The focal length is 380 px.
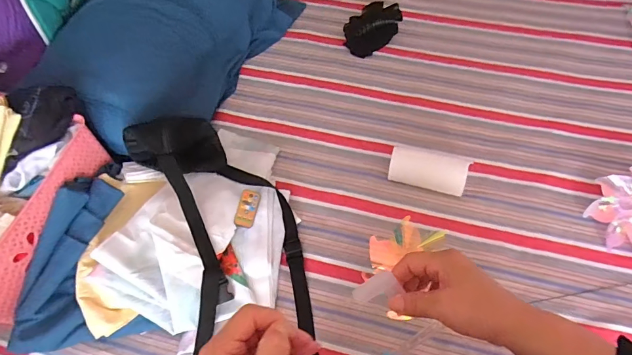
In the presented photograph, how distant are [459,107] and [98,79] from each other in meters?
0.872

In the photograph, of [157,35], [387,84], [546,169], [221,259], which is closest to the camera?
[221,259]

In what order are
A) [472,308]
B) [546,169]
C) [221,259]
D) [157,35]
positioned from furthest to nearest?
[157,35] → [546,169] → [221,259] → [472,308]

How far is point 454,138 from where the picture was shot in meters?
0.943

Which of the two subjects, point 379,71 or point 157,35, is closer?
point 157,35

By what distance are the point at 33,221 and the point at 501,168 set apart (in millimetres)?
972

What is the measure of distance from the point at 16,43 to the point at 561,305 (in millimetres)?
1323

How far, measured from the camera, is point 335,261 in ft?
2.664

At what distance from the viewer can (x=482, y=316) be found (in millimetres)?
291

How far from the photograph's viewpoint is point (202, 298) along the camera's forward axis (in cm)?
73.3

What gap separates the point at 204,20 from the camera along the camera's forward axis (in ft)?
3.453

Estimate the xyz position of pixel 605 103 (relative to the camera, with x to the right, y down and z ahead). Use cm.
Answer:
(75.1, -19.2, 95.4)

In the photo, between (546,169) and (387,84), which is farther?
(387,84)

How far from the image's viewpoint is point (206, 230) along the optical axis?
2.616ft

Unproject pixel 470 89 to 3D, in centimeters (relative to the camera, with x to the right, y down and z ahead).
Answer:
(41.7, -23.7, 101.6)

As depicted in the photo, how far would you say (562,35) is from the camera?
3.622 feet

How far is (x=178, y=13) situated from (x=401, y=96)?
61.8 centimetres

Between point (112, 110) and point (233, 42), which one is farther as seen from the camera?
point (233, 42)

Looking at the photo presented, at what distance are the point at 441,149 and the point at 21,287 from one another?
36.48 inches

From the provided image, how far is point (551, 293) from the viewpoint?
75.0 cm

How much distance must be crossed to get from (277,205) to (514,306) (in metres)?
0.616

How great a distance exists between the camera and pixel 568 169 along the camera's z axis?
0.872 m

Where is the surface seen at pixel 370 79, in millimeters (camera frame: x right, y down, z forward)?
(156, -275, 1083)
